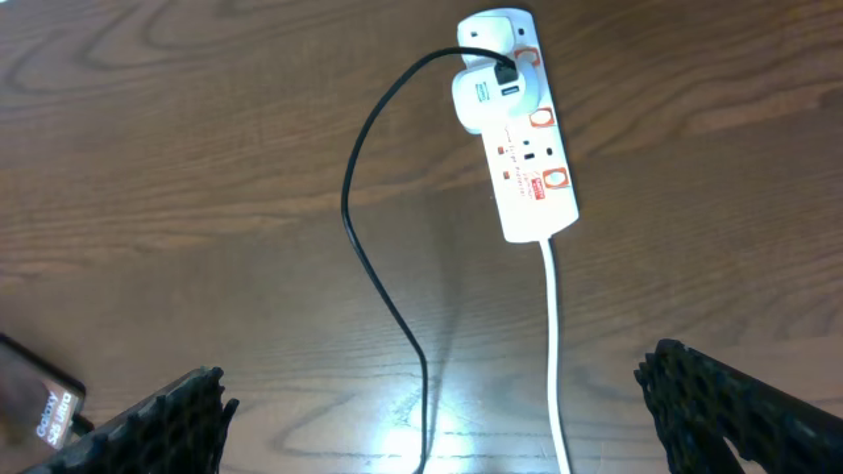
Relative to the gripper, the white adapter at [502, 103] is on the right.
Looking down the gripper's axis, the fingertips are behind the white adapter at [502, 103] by 283 millimeters.
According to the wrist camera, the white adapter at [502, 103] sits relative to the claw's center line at 25 millimeters up.
